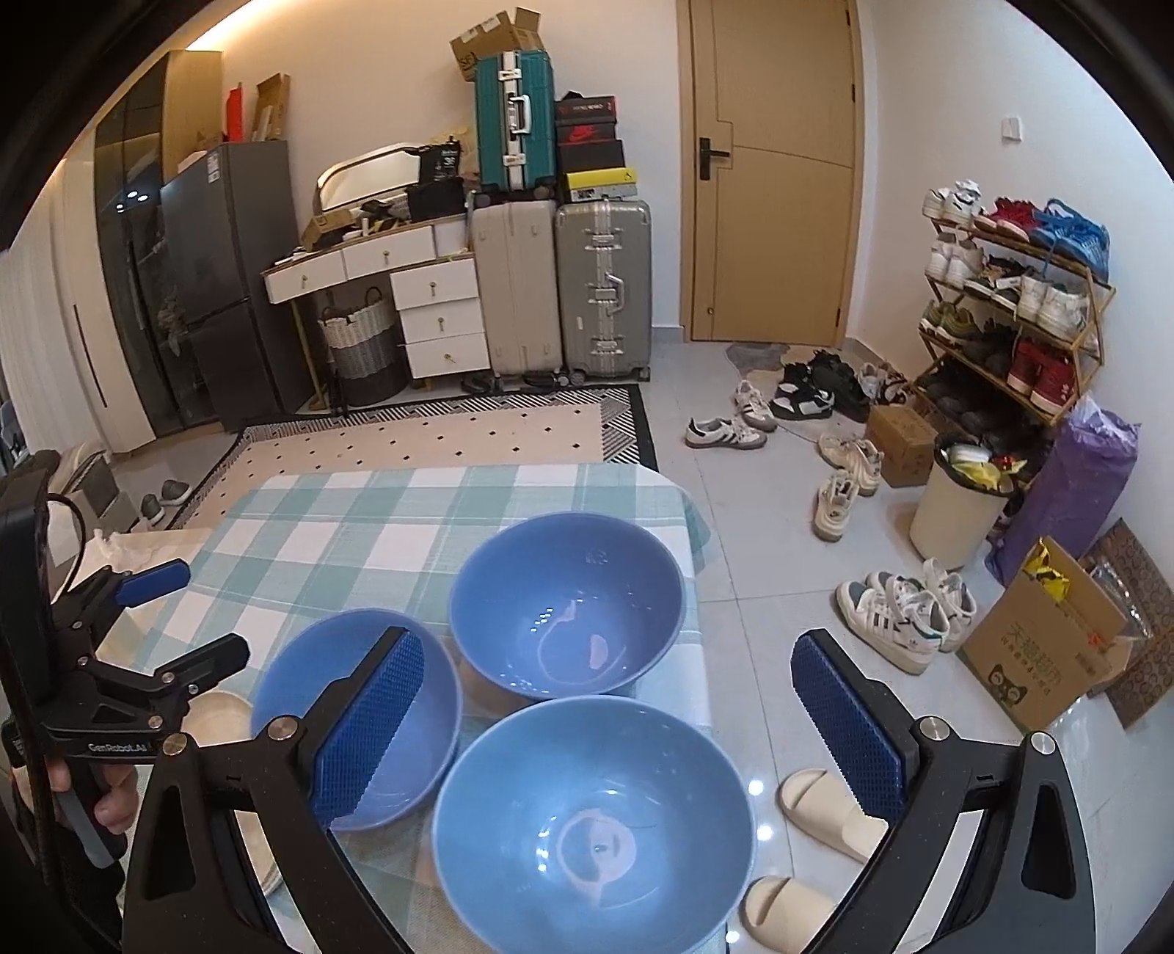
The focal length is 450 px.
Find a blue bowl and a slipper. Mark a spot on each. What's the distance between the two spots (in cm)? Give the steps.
Blue bowl: at (569, 604), depth: about 35.7 cm
Slipper: at (813, 796), depth: about 53.3 cm
Difference across the image: about 50.2 cm
Depth difference = 53.3 - 35.7 = 17.6 cm
Distance = sqrt(difference across the image^2 + depth difference^2) = sqrt(50.2^2 + 17.6^2) = 53.2 cm
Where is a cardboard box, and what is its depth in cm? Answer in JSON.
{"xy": [899, 432], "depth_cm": 107.9}
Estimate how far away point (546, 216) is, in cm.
124.6
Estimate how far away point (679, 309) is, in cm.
193.8
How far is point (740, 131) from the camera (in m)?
1.365
